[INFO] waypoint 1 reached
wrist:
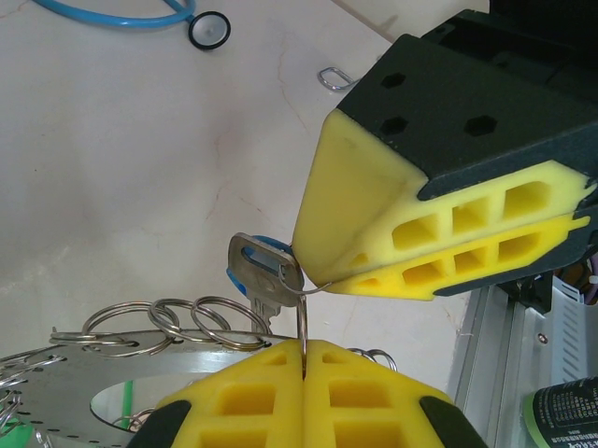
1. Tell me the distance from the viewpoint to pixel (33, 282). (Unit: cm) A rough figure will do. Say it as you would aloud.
Twenty-one centimetres.
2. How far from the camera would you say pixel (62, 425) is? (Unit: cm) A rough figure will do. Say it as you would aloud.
Thirteen centimetres.
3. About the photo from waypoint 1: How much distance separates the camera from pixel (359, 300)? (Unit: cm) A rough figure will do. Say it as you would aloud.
Twenty-eight centimetres.
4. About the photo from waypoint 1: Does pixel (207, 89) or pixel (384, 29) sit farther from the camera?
Pixel (384, 29).
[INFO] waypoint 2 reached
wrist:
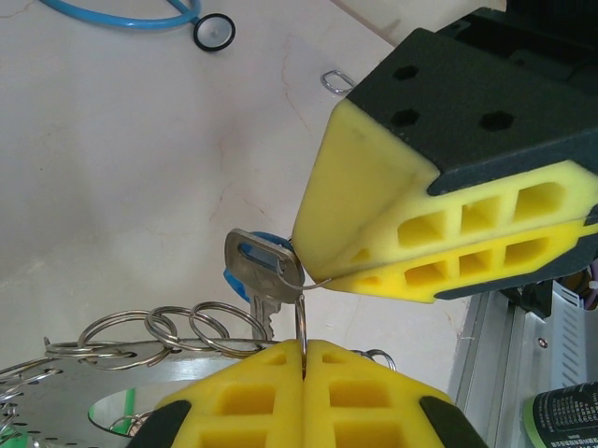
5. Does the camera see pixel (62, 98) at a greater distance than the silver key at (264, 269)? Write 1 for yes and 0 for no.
1
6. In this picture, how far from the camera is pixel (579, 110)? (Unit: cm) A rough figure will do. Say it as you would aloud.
Six centimetres.
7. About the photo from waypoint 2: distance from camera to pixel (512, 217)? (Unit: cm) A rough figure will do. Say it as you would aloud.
Eight centimetres.
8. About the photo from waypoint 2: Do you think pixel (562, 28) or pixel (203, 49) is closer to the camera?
Pixel (562, 28).
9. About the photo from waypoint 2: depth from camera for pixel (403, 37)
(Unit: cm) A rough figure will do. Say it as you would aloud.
Sixty-four centimetres.
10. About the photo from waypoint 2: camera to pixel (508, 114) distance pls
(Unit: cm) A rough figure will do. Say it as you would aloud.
Seven centimetres.
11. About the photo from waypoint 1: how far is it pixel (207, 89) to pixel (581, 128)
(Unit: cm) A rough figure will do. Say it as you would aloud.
Thirty-five centimetres.
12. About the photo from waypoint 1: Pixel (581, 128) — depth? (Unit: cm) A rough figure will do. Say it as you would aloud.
Six centimetres.
